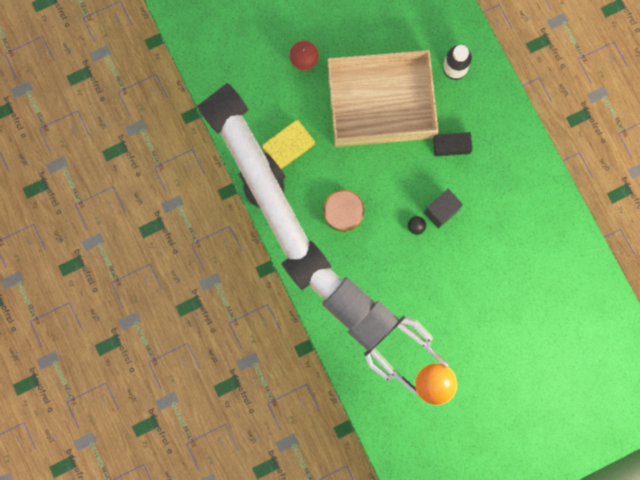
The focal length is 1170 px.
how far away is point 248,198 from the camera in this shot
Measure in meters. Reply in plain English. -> Maybe 2.45 meters.
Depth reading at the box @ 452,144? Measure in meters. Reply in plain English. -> I'd say 2.47 meters.
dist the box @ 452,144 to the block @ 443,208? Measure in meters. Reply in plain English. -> Straight line: 0.15 meters.
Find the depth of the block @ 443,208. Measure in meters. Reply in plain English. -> Close to 2.41 meters.
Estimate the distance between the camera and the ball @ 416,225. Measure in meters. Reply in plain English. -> About 2.44 meters.
